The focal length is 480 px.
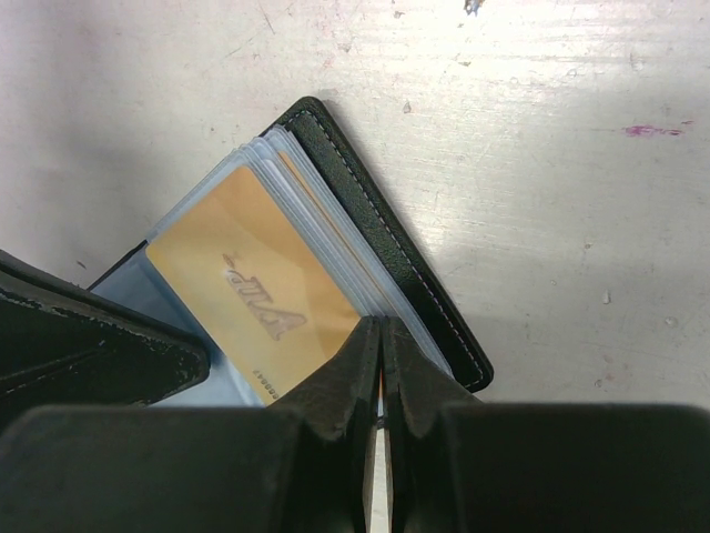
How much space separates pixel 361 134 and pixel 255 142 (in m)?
0.031

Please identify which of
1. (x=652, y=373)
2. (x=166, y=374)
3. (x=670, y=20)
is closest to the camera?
(x=670, y=20)

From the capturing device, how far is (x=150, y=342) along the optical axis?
17.0 centimetres

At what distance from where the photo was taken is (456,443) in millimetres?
32

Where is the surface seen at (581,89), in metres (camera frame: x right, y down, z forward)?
(0.058, -0.045, 0.118)

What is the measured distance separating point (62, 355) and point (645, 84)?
7.17 inches

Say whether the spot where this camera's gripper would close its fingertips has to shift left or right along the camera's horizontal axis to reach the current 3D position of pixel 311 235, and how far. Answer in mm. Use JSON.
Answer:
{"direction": "left", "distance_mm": 21}

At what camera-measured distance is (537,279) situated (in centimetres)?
13.6

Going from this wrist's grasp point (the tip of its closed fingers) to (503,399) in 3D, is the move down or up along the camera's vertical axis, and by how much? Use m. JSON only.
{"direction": "down", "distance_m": 0.024}

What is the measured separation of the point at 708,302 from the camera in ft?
0.389

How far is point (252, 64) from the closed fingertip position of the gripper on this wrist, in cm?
9.1

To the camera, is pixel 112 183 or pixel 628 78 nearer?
pixel 628 78

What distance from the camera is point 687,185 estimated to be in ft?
0.373

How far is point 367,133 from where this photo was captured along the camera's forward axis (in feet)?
0.475

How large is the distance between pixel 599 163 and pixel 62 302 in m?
0.161

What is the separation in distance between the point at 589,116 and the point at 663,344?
0.215ft

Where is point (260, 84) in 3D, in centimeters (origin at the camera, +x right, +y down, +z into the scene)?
(-3.0, -5.8, 15.5)

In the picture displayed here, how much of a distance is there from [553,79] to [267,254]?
0.317 ft

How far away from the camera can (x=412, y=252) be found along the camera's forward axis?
146 millimetres

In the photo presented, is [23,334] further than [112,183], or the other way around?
[112,183]

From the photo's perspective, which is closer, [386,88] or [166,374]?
[386,88]

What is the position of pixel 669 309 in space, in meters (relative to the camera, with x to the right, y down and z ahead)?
(0.085, 0.012, 0.123)

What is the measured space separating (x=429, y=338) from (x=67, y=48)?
169 mm

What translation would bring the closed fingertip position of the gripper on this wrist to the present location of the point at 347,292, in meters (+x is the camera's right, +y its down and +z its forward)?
(-0.010, -0.010, 0.001)

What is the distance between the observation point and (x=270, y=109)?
0.512 feet

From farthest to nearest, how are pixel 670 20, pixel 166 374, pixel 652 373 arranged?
pixel 166 374 → pixel 652 373 → pixel 670 20

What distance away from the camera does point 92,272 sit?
0.700ft
